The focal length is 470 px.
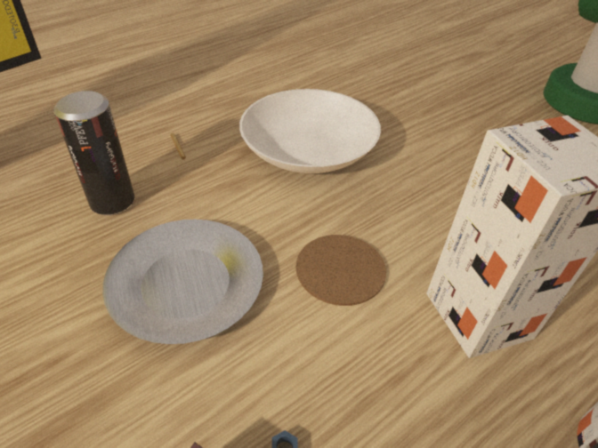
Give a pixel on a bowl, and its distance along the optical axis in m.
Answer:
(310, 130), 0.661 m

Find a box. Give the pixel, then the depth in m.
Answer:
(528, 229), 0.319 m

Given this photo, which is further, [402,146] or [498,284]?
[402,146]

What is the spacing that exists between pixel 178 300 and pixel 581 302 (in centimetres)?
38.7

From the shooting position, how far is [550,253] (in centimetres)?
33.4

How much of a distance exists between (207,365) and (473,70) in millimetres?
669

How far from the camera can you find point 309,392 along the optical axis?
0.39m

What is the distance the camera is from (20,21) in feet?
1.61

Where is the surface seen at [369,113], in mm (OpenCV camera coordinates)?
(93, -147, 631)

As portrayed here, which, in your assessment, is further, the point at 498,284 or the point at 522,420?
the point at 522,420

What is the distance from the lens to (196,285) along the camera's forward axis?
0.46m

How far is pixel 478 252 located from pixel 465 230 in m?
0.02

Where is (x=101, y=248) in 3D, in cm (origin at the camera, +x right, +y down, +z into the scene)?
(-21.4, 2.7, 49.4)

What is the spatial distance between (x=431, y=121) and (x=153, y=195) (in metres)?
0.41

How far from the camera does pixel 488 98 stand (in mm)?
744

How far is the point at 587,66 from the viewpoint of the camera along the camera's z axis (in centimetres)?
68.7

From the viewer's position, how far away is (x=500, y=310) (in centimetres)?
37.2

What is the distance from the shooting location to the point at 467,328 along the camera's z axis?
0.41 m

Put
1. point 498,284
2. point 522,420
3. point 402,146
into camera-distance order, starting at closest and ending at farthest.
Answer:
point 498,284
point 522,420
point 402,146

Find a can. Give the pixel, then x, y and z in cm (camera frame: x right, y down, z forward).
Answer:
(95, 151), at (-20.7, -7.4, 46.5)

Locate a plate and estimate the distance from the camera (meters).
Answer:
[182, 281], 0.462 meters
